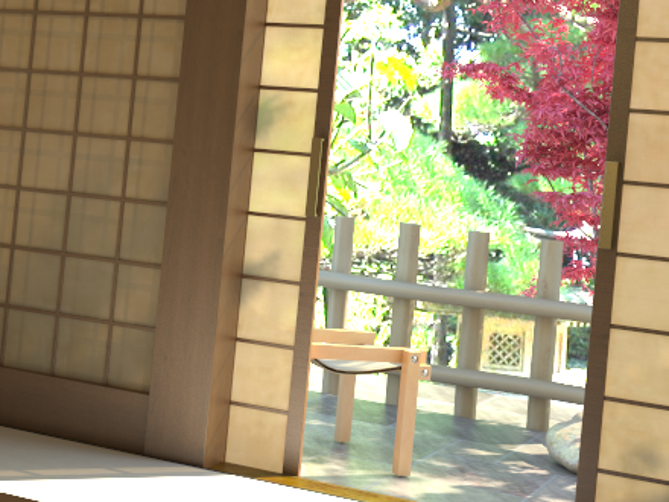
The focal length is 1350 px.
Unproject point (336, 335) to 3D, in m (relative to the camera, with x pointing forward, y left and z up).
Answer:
(6.42, 0.00, -0.39)

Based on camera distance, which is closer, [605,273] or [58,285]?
[605,273]

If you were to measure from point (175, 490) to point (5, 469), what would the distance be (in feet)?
2.01

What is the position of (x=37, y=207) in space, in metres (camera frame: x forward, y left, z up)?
(5.56, 1.24, 0.18)

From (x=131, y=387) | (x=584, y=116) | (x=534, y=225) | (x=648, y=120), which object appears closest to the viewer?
(x=648, y=120)

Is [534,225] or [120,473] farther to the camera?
[534,225]

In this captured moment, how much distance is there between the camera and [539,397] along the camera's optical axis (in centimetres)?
750

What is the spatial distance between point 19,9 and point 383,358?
2.17 meters

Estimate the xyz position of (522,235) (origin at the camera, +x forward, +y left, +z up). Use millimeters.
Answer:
(11088, -1486, 139)

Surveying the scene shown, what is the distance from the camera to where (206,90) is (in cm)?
517

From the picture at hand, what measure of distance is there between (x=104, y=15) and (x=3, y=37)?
1.65 feet

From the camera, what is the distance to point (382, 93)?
36.6 feet

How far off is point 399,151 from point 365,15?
3.77ft

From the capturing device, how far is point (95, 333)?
546 cm

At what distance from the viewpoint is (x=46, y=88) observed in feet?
18.1

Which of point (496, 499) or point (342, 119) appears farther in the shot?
point (342, 119)

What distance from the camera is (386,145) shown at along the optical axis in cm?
1117

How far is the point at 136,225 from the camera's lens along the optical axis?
17.7 ft

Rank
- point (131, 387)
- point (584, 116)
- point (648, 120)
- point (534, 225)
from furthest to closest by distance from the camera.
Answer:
1. point (534, 225)
2. point (584, 116)
3. point (131, 387)
4. point (648, 120)

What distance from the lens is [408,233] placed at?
780 centimetres

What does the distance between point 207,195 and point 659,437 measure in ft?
5.97

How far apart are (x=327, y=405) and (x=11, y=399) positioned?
2.40m

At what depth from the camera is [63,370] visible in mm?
5519
